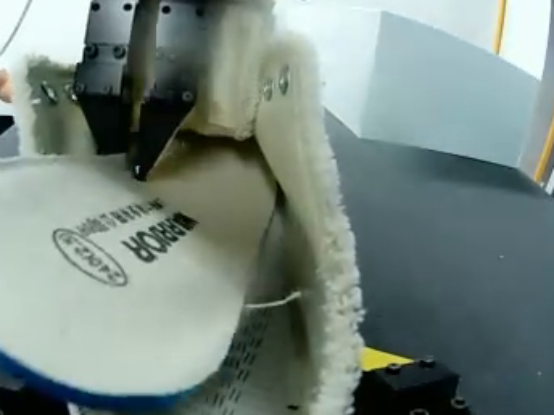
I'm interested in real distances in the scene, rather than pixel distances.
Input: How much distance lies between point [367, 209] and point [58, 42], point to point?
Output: 139.5 cm.
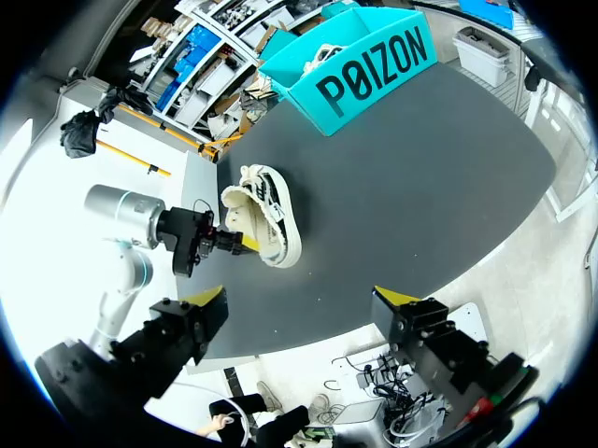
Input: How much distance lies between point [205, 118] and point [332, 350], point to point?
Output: 305.3 cm.
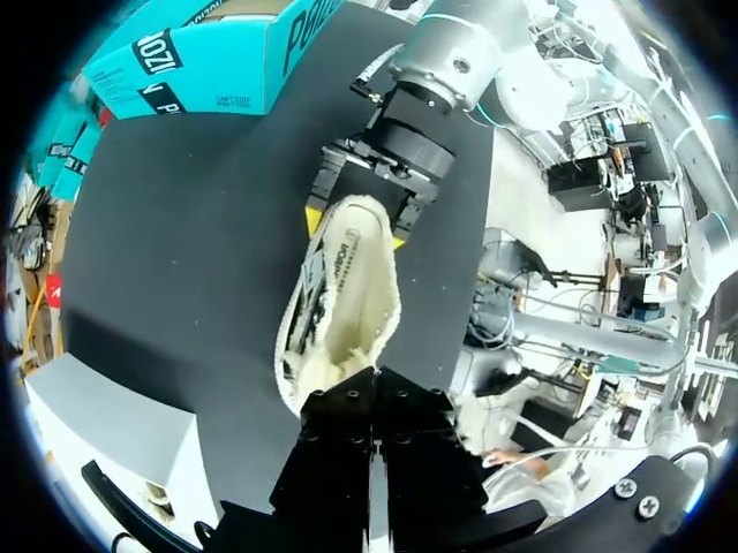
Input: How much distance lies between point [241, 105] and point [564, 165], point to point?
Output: 223.6 cm.
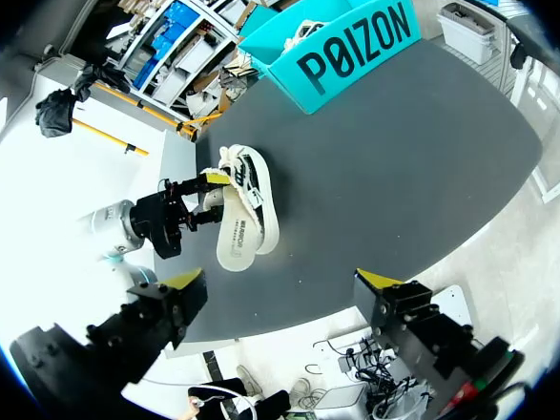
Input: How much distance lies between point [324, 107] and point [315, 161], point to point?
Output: 13.5 cm.
